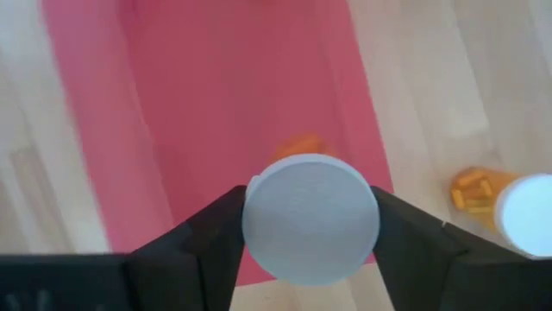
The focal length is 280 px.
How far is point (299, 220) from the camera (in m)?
0.09
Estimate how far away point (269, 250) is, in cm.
9.3
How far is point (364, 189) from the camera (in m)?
0.09
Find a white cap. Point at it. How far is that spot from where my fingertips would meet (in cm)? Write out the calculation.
Where the fingertips would meet: at (302, 202), depth ≈ 10.9 cm
White cap: at (311, 220), depth ≈ 9.1 cm
Ahead = object depth − fingertip depth = 9.1 − 10.9 = -1.8 cm
Right of the fingertips ≈ 0.1 cm
Down from the fingertips ≈ 0.3 cm
Distance = √(ahead² + right² + down²) = √((-1.8)² + 0.1² + 0.3²) = 1.8 cm
